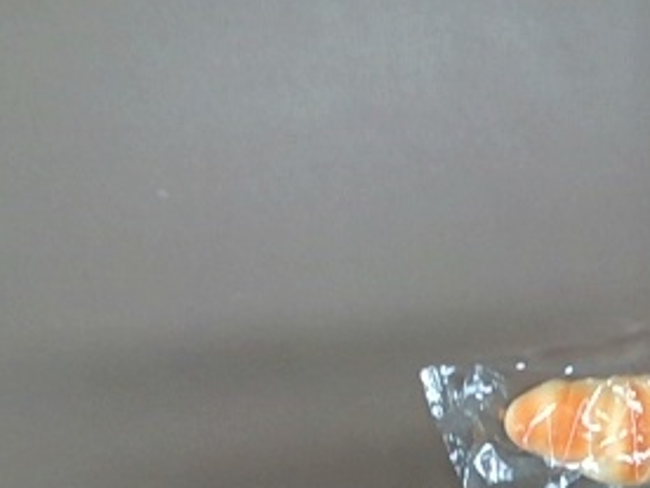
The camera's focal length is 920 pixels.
what depth is point (182,475) at
[A] 80.0 centimetres
[B] 36.3 centimetres
[C] 53.9 centimetres
[C] 53.9 centimetres

Distance between point (194,267) and point (224,147) please
[A] 7.0 centimetres
[B] 12.5 centimetres
[A] 7.0 centimetres

Find out if point (97,458) is farther than 98 centimetres from the camera
[A] No
[B] Yes
[A] No

What is the distance between the camera and point (90,225)?
[A] 25.8 centimetres
[B] 76.0 centimetres
[C] 53.0 centimetres
[D] 37.0 centimetres
[C] 53.0 centimetres

